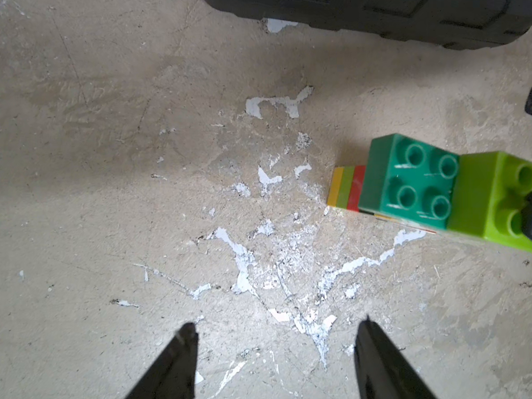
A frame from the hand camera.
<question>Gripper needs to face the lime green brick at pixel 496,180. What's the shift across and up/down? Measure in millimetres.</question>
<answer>79 mm right and 35 mm up.</answer>
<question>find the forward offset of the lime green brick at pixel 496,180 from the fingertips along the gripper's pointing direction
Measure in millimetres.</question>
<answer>35 mm.</answer>
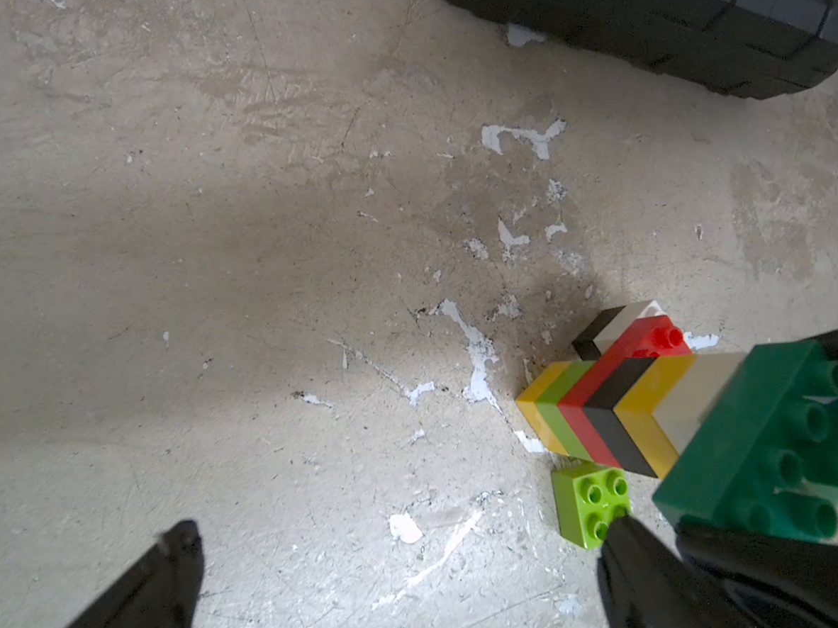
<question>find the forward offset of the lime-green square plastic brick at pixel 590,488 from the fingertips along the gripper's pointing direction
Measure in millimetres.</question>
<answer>104 mm.</answer>
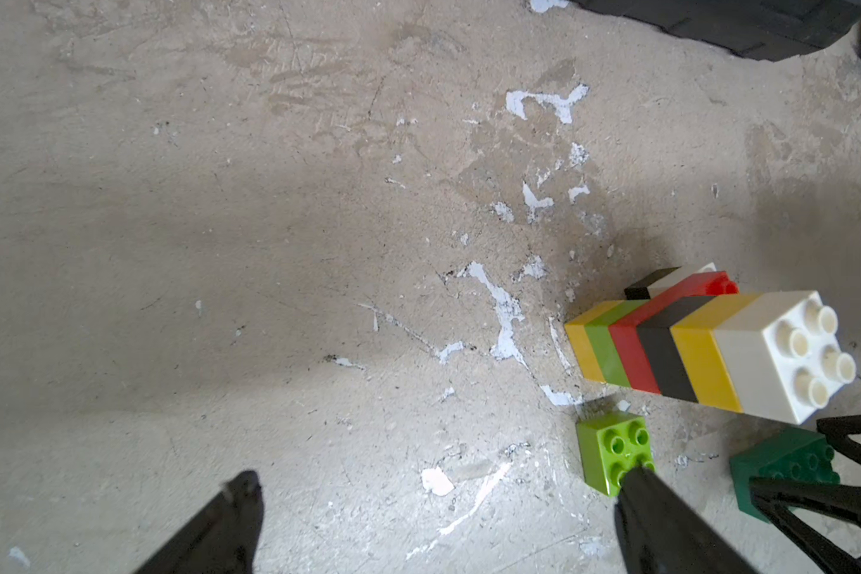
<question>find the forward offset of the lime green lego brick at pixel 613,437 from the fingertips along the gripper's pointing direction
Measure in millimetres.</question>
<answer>94 mm.</answer>
